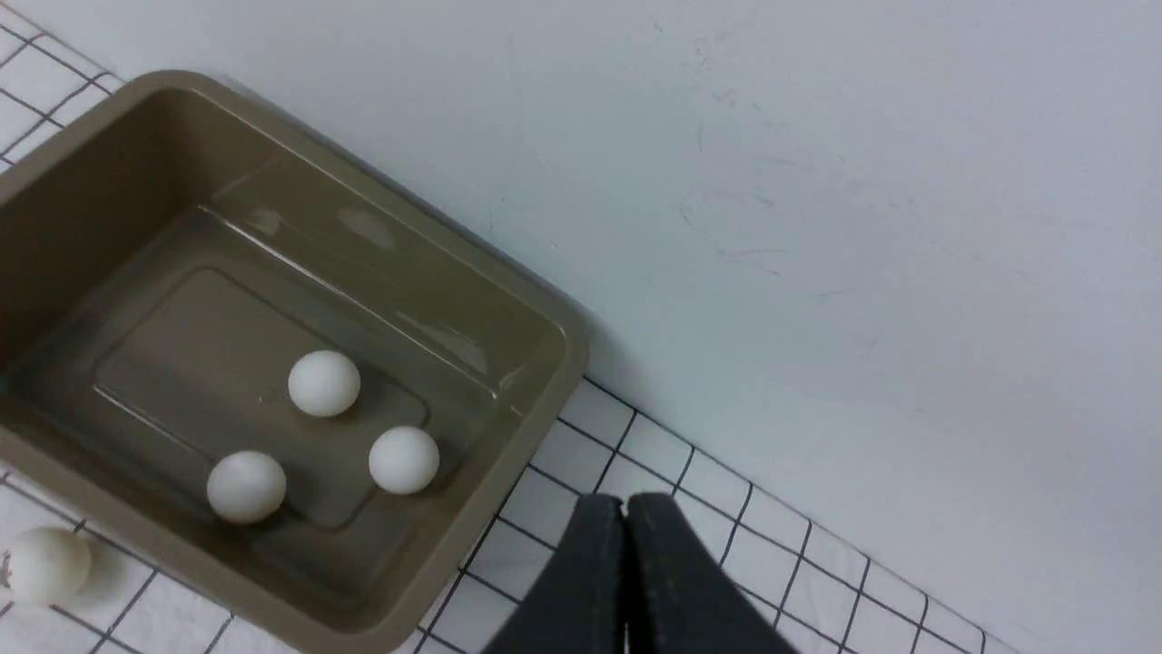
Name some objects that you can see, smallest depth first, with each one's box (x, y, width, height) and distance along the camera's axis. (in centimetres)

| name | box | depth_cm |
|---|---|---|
| white ball | [0, 527, 92, 79] | 40.0 |
| white ball | [206, 451, 81, 73] | 43.5 |
| white ball | [369, 426, 70, 68] | 46.6 |
| white ball | [288, 351, 73, 66] | 47.2 |
| brown plastic bin | [0, 72, 587, 582] | 51.3 |

